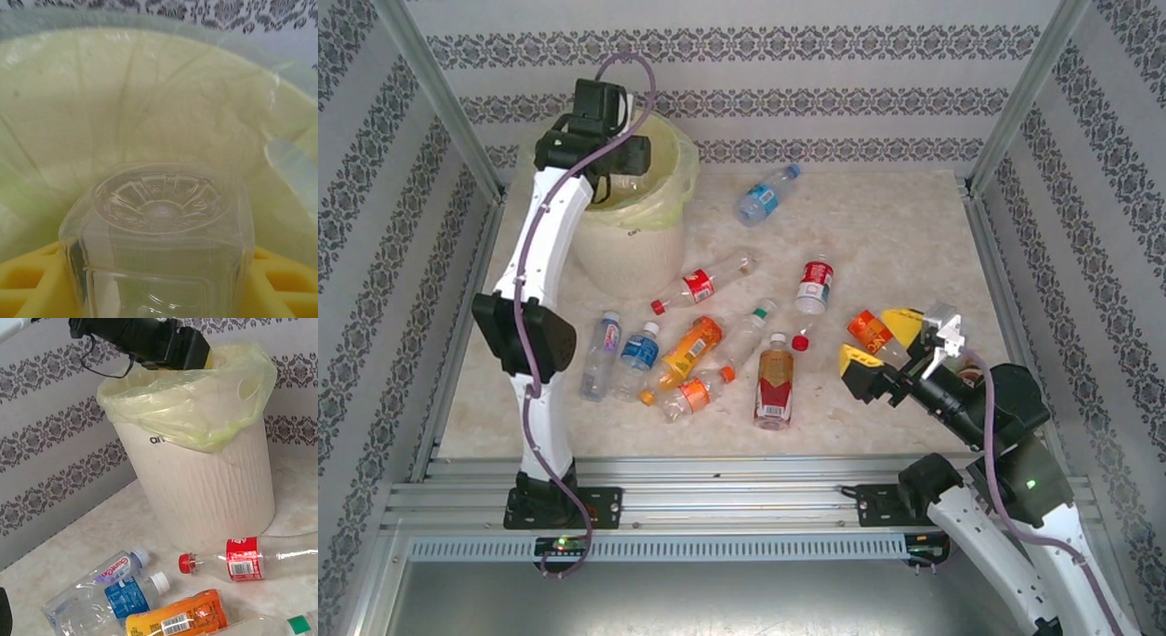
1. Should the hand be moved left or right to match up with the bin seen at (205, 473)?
right
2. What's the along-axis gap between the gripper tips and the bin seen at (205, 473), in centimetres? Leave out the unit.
40.8
